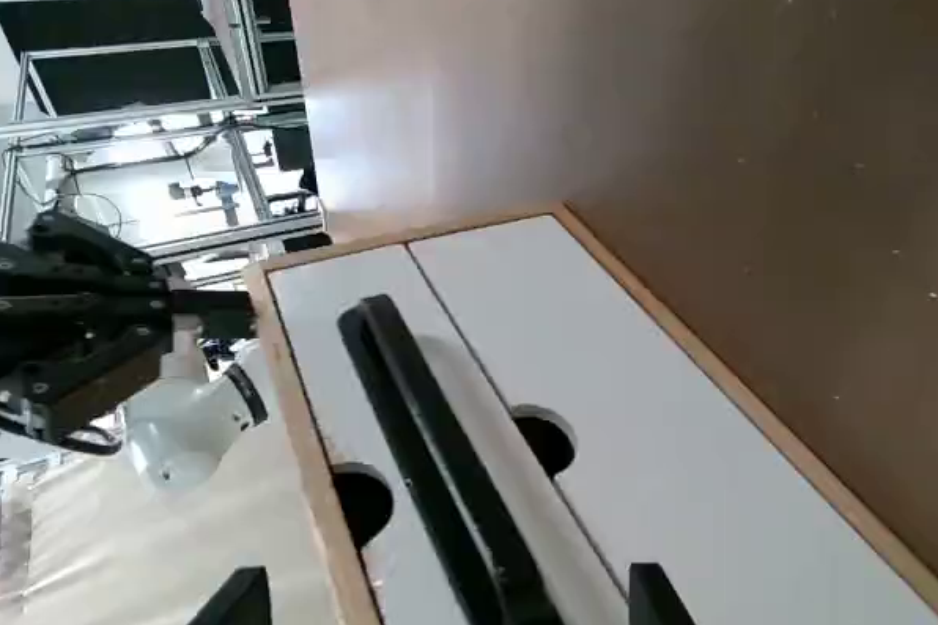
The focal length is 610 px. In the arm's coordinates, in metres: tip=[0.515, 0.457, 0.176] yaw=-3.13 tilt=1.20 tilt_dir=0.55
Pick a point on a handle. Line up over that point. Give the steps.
Handle: pixel (457, 495)
Where the gripper would land: (917, 384)
Gap right in the image ≈ -0.043 m
Gap up in the image ≈ -0.024 m
Image right, in the arm's axes = (cos(yaw), sin(yaw)) = (cos(-3.13), sin(-3.13)) = (-1.000, -0.012)
Image up, in the arm's axes = (-sin(yaw), cos(yaw)) = (0.012, -1.000)
Move = gap right · image right + gap up · image up = -0.043 · (-1.000, -0.012) + (-0.024) · (0.012, -1.000) = (0.043, 0.025) m
New position = tip + move = (0.515, 0.457) + (0.043, 0.025) = (0.558, 0.482) m
Length of the move = √(0.043² + 0.025²) = 0.050 m
Lined up before moving (within 0.02 m)? 0.050 ≥ 0.02, so no
